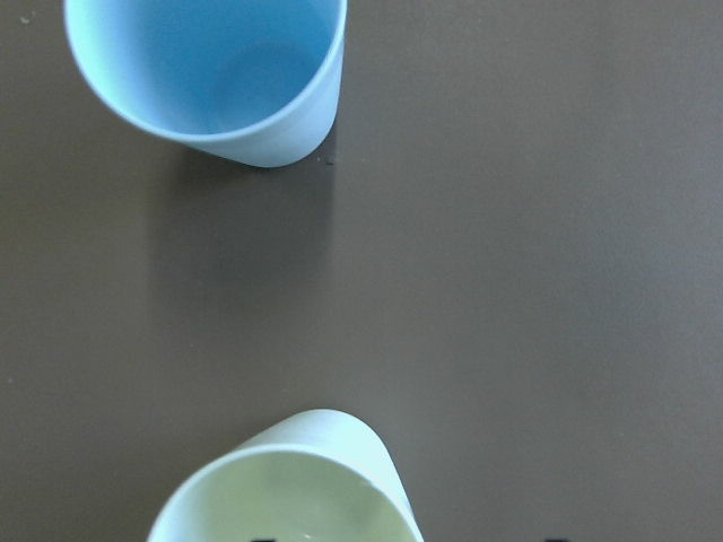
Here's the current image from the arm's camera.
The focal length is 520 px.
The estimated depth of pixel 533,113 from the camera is 216 millimeters.
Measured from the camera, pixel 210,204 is 222 millimeters away.
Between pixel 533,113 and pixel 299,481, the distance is 178 millimeters.
